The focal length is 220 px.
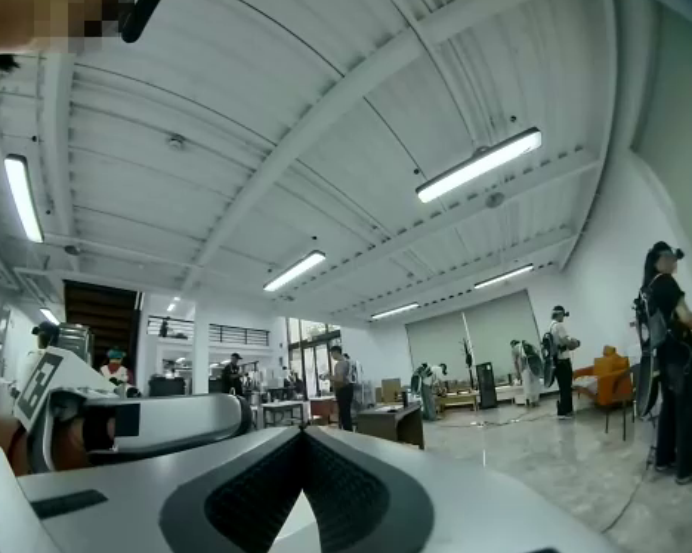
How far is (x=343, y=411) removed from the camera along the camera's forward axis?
3469 millimetres

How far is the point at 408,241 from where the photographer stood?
303.0 cm

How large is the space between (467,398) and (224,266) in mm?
5725

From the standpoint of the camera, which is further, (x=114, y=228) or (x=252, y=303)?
(x=252, y=303)

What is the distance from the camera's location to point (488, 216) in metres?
3.021

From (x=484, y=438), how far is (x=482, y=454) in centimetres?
67.2

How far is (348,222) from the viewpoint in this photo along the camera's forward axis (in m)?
2.762

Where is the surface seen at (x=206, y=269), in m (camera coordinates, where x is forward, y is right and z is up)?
(2.691, -1.893, 0.148)

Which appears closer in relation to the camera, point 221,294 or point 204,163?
point 204,163

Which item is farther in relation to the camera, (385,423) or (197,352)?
(197,352)

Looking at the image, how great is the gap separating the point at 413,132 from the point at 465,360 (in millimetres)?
5165

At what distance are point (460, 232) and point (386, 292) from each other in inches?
86.82

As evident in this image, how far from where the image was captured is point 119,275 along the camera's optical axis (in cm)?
233.1

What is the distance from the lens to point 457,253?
3867 millimetres

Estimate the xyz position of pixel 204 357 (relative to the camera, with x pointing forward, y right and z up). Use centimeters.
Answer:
(297.5, -227.6, -126.5)

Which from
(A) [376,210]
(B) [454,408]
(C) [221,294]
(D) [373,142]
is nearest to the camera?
(D) [373,142]

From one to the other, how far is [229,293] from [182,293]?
941 mm

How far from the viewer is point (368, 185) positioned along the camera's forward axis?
2302mm

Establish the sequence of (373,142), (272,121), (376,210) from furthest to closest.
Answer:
(376,210), (373,142), (272,121)

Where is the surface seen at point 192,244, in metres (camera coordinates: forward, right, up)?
(2.483, -1.945, 0.483)

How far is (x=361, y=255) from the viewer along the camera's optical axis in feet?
11.316

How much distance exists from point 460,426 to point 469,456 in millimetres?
1571

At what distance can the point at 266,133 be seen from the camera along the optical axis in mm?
1587
